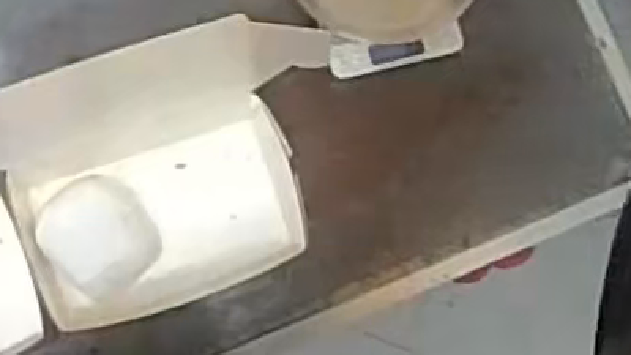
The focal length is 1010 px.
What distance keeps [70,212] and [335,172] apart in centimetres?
19.7

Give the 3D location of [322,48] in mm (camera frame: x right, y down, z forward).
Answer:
(5, -87, 688)

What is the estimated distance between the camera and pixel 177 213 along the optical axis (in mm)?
750

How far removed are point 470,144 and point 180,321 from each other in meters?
0.260

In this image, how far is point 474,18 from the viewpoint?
31.06 inches

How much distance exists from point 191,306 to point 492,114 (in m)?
0.274

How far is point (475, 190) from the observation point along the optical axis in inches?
30.96

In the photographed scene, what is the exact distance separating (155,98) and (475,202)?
0.256 meters

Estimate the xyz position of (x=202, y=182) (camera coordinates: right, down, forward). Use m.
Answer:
(-0.084, 0.004, 0.758)

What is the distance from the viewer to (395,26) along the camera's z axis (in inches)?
30.44

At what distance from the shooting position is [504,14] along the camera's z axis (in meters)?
0.784

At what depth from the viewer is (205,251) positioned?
74.2 cm

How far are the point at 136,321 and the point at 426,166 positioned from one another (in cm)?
25.0

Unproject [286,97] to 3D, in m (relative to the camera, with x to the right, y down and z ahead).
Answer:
(-0.022, -0.059, 0.755)

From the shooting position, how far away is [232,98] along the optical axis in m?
0.763

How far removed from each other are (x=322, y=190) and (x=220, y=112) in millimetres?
97

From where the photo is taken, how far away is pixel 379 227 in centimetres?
76.8

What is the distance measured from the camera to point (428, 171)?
784 millimetres
